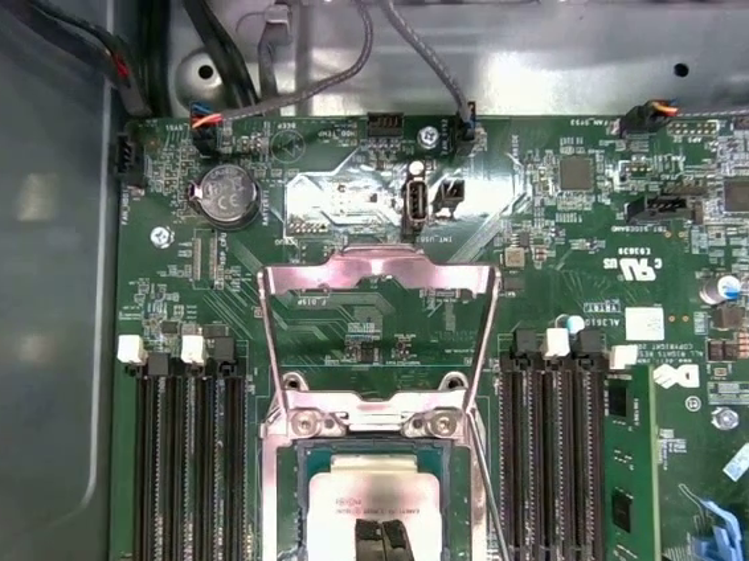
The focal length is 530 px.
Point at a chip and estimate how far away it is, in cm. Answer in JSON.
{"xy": [576, 168], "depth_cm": 18.4}
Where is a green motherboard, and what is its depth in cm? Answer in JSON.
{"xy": [622, 404], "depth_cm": 16.1}
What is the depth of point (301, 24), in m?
0.205
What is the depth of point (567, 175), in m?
0.184
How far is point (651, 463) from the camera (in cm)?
14.5
